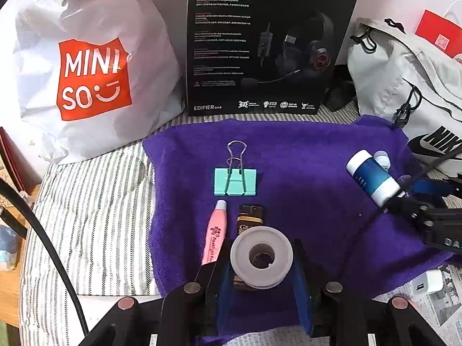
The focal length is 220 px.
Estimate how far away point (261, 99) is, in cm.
30.4
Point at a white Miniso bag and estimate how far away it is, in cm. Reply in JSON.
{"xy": [98, 70], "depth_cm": 13.4}
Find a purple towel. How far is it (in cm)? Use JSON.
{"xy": [310, 198], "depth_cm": 23.4}
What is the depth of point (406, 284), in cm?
18.7
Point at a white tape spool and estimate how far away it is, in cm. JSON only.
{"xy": [260, 242], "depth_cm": 10.2}
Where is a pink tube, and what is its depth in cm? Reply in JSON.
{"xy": [218, 221], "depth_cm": 18.9}
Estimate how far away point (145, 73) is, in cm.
17.6
